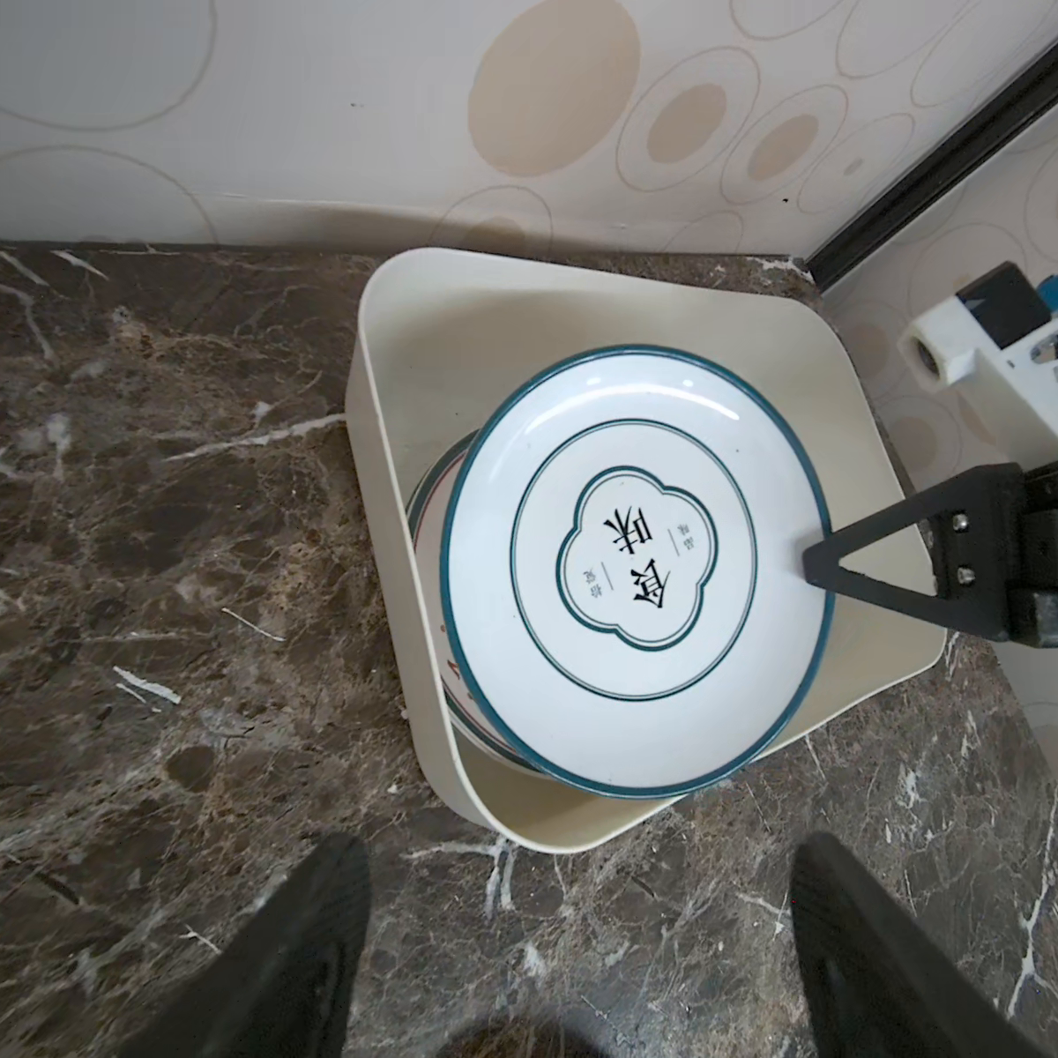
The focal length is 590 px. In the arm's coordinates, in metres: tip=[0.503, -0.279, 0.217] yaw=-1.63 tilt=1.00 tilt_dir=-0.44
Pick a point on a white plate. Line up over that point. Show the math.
White plate: at (636, 619)
Going straight down, the gripper lands at: (339, 845)
Offset right in the picture ≈ 0.092 m
Offset up in the picture ≈ 0.081 m
Picture right, in the arm's axes = (cos(yaw), sin(yaw)) = (cos(-1.63), sin(-1.63)) = (-0.059, -0.998)
Picture up, in the arm's axes = (-sin(yaw), cos(yaw)) = (0.998, -0.059)
Move = offset right · picture right + offset up · picture up = 0.092 · (-0.059, -0.998) + 0.081 · (0.998, -0.059) = (0.075, -0.097) m
New position = tip + move = (0.503, -0.279) + (0.075, -0.097) = (0.578, -0.376) m
Distance to move = √(0.075² + (-0.097)²) = 0.123 m
Lined up already (within 0.02 m)? 0.123 ≥ 0.02, so no
